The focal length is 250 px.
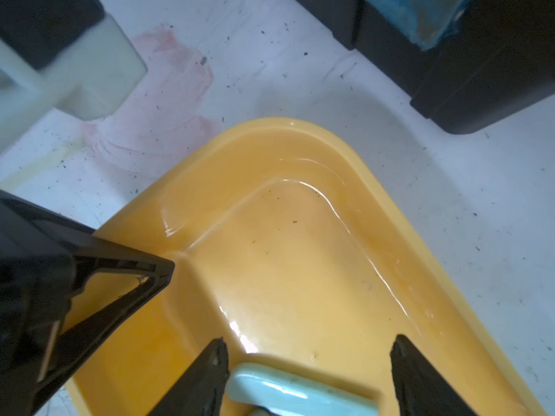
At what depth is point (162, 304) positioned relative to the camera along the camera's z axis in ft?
0.592

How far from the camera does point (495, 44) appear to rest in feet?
0.283

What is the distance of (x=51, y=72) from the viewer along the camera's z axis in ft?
0.276

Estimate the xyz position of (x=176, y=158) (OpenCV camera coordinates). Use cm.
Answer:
(-7.3, -3.4, 19.5)

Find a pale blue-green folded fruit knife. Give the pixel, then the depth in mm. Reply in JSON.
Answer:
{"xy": [300, 397], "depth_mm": 157}

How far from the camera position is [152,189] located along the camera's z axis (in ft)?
0.411

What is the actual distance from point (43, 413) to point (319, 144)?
0.859 ft

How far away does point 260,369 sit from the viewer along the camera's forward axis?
0.166m

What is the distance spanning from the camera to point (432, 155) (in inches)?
6.40

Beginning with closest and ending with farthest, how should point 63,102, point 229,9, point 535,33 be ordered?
point 535,33, point 63,102, point 229,9

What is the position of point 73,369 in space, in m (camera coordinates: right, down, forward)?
(-0.081, 0.061, 0.111)

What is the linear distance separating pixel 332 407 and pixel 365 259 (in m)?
0.089

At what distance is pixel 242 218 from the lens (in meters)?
0.182

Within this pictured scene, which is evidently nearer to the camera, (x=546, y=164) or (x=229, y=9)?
(x=546, y=164)

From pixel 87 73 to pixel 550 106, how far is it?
256 millimetres

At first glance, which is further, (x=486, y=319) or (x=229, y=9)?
(x=229, y=9)

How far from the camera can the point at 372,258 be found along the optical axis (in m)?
0.163
